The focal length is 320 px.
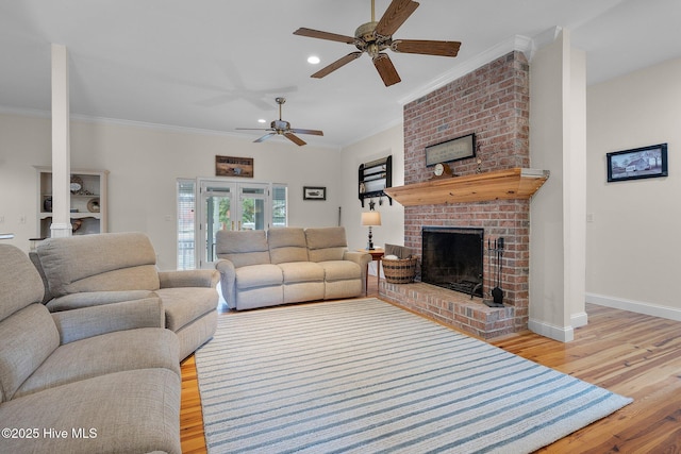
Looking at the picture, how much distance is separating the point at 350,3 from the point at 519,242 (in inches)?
102

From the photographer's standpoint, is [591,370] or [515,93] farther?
[515,93]

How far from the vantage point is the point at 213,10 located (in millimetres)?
2613

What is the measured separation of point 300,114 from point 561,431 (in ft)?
16.0

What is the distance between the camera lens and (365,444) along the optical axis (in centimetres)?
155

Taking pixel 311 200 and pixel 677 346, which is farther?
pixel 311 200

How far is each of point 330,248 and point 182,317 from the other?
2635 mm

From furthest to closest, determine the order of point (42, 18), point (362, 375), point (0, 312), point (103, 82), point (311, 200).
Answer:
point (311, 200) → point (103, 82) → point (42, 18) → point (362, 375) → point (0, 312)

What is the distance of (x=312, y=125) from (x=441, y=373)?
4.74 meters

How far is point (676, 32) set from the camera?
2.92 m

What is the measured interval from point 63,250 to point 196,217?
13.3 ft

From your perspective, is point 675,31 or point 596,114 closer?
point 675,31

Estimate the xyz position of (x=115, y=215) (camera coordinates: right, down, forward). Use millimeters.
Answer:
(-3792, -197, 5434)

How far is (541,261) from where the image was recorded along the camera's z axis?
3070 millimetres

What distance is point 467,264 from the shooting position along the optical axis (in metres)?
3.71

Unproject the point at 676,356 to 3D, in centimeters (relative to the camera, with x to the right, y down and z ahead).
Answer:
(264, 102, 254)

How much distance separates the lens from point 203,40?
306 centimetres

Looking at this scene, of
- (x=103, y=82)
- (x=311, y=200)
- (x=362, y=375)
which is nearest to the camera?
(x=362, y=375)

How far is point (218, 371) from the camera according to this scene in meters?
2.31

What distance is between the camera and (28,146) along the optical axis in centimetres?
492

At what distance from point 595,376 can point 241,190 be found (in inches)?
234

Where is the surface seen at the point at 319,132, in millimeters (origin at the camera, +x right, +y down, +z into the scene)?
(-290, -1324, 4508)

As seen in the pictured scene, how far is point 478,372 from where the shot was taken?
2279 mm
